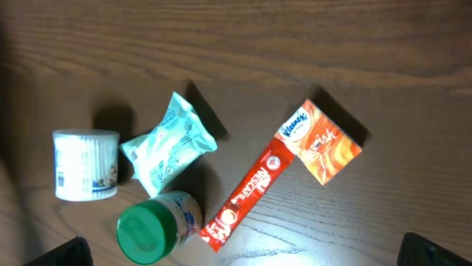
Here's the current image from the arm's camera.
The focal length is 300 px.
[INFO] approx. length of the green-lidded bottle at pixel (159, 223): 97mm
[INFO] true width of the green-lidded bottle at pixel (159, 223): 60mm
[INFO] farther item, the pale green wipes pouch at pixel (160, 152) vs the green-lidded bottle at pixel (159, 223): the pale green wipes pouch
